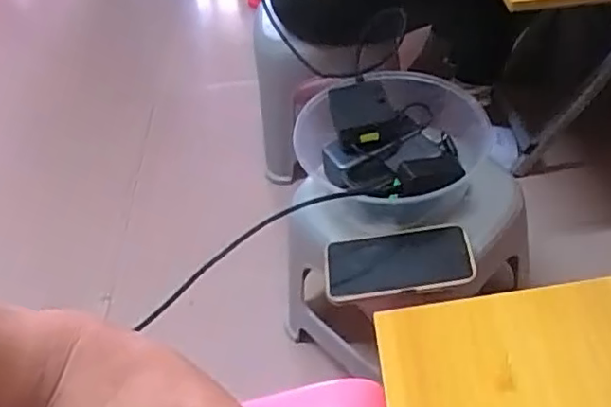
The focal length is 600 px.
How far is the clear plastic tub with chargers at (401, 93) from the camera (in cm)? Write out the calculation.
Opposite edges: (291, 138), (491, 138)
True span ≈ 25.4 cm
Span in pixels = 491 − 291 = 200 px
Distance from the camera = focal length × true span ÷ span in pixels = 600 × 25.4 ÷ 200 = 76.2 cm
